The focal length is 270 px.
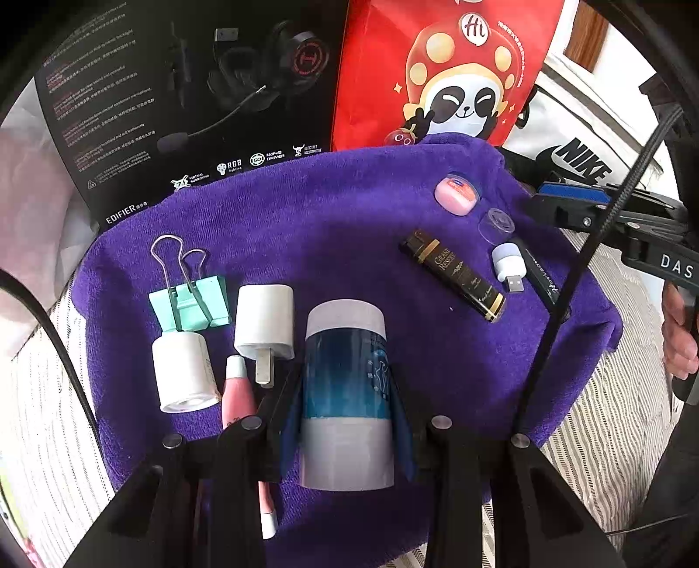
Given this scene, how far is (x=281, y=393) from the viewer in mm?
92

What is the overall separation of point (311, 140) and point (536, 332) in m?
0.226

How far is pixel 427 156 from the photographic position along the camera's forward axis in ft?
0.609

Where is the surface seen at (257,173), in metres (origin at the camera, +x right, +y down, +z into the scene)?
(-0.054, -0.080, 0.145)

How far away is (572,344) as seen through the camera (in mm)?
151

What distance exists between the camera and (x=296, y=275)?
15.1cm

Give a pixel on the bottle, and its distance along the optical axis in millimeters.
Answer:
(345, 393), 90 millimeters

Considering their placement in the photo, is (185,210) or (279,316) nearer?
(279,316)

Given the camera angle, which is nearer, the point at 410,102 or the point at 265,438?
the point at 265,438

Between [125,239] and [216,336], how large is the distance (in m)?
0.088

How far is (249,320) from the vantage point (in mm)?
110

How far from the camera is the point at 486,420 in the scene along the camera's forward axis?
0.411ft

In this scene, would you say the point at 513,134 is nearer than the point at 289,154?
No

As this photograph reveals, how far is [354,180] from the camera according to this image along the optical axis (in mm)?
175

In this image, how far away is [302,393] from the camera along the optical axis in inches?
3.88

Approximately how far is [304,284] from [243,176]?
78 mm

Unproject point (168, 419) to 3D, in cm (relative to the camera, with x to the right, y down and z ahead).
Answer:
(-8.9, 5.9, 10.5)

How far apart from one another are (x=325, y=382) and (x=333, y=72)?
0.649 feet
